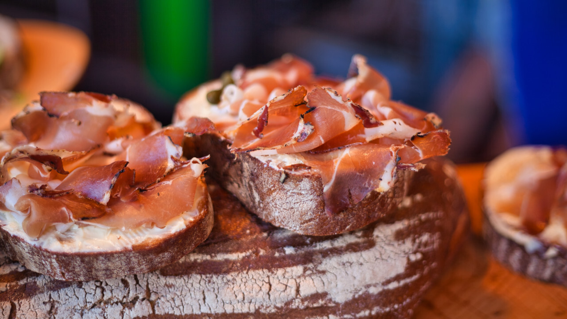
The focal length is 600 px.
Seen from the camera, the cured ham slice at pixel (313, 131) lies at a depth of 9 inches.
Between the cured ham slice at pixel (313, 131) and the point at (365, 175), the distance is 1 inch.
The vector from the point at (231, 208) to the open-faced sandwich at pixel (312, 143) has a length of 2 inches.
The prosciutto slice at pixel (157, 201) sits 9 inches from the camera.
